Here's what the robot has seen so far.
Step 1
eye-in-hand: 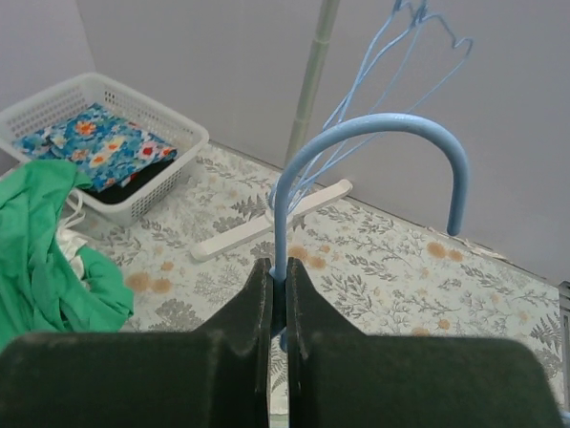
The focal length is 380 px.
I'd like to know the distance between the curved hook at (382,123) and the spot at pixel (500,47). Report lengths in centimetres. Straight line: 57.2 centimeters.
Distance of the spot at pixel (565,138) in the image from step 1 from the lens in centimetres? Roughly 58.9 centimeters.
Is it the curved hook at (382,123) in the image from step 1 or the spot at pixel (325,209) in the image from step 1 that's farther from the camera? The spot at pixel (325,209) in the image from step 1.
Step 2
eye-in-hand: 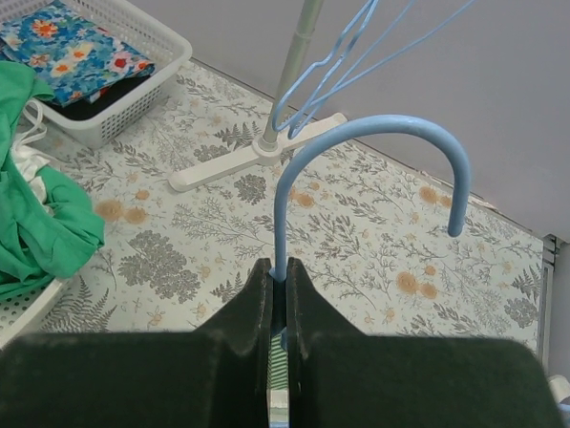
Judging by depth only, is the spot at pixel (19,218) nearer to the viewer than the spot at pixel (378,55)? Yep.
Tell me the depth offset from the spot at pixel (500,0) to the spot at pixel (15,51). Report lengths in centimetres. Approximately 9.8 centimeters.
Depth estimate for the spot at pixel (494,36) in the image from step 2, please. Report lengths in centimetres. Roughly 54.7 centimeters from the viewpoint.
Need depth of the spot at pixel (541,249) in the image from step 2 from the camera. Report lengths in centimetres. It's about 73.5 centimeters away.
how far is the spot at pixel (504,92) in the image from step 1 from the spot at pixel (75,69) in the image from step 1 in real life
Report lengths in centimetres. Around 87.8 centimeters, point to point.
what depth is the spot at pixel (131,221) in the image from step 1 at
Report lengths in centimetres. The spot at pixel (131,221) in the image from step 1 sits about 68.9 centimeters away.
